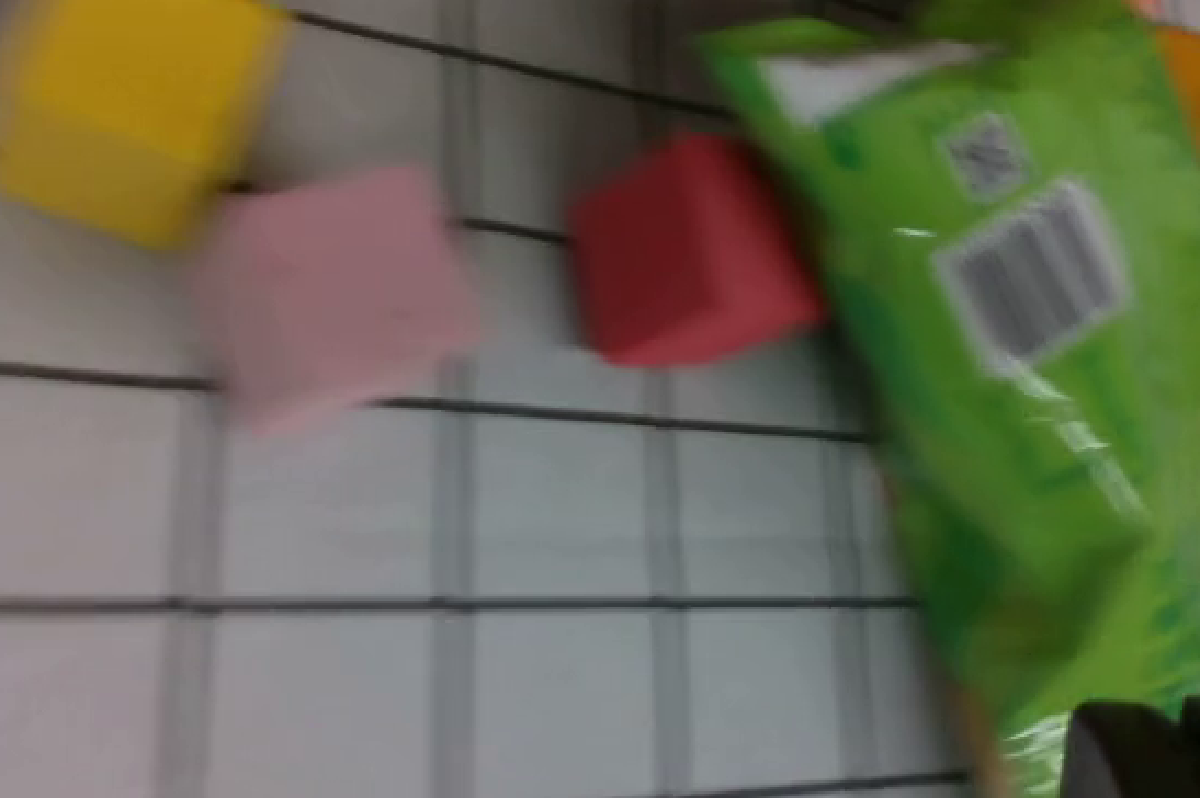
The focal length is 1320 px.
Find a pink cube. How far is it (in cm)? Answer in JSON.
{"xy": [332, 294], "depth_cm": 23.5}
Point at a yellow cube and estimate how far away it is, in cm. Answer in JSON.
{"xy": [132, 69], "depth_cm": 22.9}
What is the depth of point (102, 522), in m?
0.240
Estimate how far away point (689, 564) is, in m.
0.301
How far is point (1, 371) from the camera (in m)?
0.239
